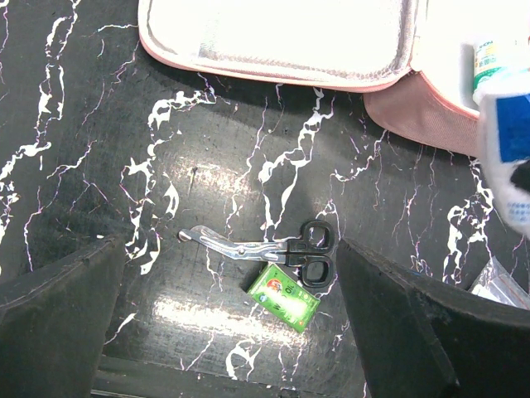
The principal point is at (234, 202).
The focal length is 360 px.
Write the position of the scissors relative to the camera as x, y, z, in mm, using the axes x right, y down, z forward.
(59, 47, 329)
From the spot where the gripper fingertips meet, where is the green packet? I want three numbers in mm, along the camera axes x right, y down, z forward.
(38, 58, 154)
